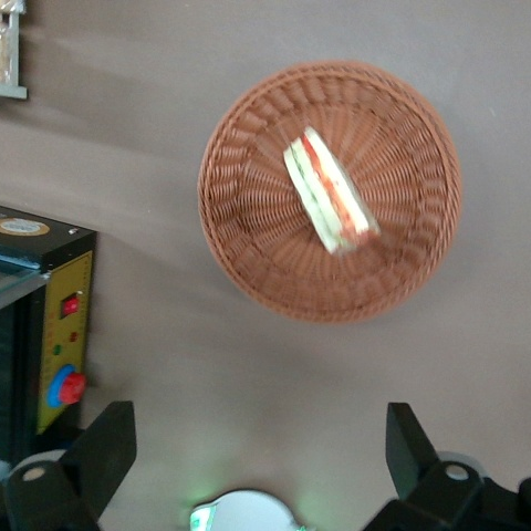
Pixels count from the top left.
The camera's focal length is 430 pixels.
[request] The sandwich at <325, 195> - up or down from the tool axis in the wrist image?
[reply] Up
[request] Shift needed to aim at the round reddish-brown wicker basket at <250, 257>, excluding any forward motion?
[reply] 4.3 cm left / 0.7 cm up
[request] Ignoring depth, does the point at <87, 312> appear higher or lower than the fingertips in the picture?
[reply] Higher
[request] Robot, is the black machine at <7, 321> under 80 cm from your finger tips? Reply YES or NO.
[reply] YES
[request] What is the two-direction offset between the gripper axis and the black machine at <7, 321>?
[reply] 30.0 cm left / 5.1 cm down
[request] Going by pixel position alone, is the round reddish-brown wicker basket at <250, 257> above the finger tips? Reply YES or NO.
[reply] YES
